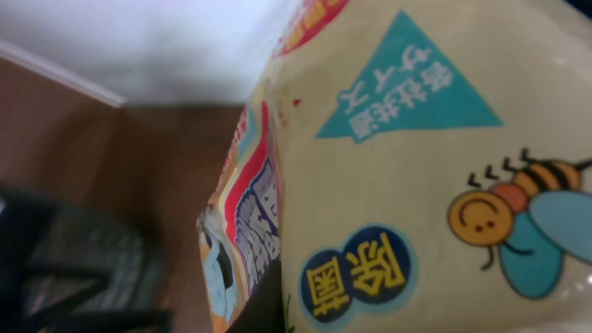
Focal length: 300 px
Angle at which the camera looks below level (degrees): 52 deg
